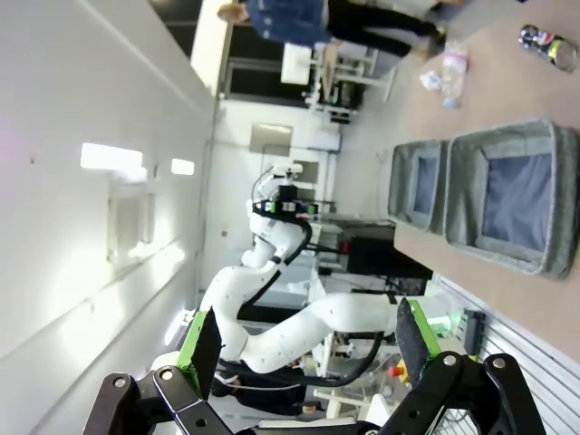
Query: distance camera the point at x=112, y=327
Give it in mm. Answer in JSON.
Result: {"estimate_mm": 2552}
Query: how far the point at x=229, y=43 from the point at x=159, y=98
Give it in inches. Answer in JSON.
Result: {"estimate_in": 126.4}
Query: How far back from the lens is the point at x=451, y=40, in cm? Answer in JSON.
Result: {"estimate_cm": 221.0}
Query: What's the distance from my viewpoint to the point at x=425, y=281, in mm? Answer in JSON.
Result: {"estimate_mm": 2323}
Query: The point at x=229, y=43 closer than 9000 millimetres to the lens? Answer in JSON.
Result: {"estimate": true}
